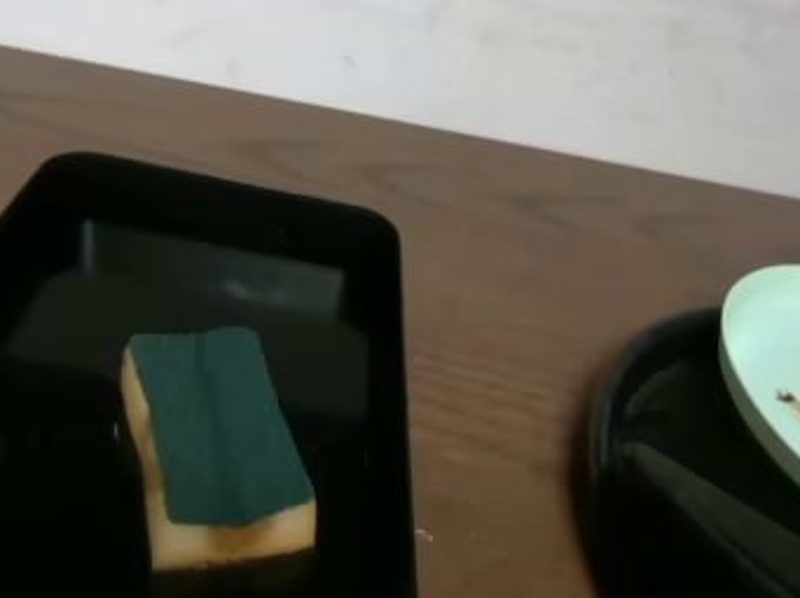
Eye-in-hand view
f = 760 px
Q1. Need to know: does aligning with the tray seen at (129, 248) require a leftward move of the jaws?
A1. yes

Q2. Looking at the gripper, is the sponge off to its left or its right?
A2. Hmm, left.

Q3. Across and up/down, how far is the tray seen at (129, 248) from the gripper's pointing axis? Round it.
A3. You'd move 3 in left and 5 in down.

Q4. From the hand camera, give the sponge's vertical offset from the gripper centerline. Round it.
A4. It's 5 in down.

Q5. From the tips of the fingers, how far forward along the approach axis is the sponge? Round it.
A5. 5 in ahead.

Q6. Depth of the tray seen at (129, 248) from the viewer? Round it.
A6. About 16 in from the camera.

